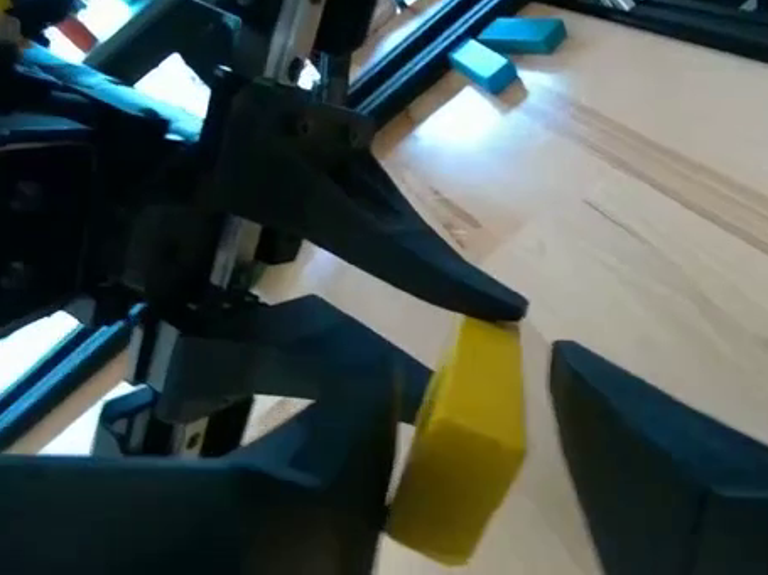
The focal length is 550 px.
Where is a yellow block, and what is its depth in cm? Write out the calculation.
Position in the image: (466, 454)
Endpoints: (418, 427), (521, 458)
Span in pixels = √((521 − 418)² + (458 − 427)²) = 108 px
Real span ≈ 1.7 cm
Distance = focal length × real span / span in pixels = 550 × 1.7 / 108 = 8.7 cm
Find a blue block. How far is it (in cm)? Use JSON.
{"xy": [515, 34], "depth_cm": 41.6}
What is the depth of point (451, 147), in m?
0.401
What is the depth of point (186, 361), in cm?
14.1
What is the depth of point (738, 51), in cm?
30.8
